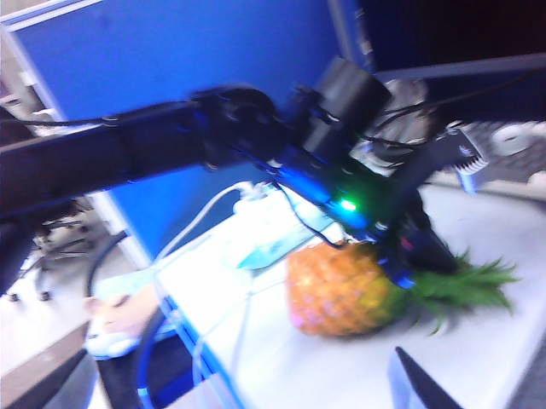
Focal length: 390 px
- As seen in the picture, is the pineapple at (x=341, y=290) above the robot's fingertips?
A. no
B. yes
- B. yes
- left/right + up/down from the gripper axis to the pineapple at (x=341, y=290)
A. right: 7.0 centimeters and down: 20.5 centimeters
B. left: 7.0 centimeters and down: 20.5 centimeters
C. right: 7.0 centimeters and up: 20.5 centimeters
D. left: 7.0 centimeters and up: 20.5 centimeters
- A. right: 7.0 centimeters and down: 20.5 centimeters
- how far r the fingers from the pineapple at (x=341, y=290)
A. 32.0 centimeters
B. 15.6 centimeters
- A. 32.0 centimeters
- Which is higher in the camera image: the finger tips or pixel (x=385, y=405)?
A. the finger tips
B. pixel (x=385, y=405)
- A. the finger tips
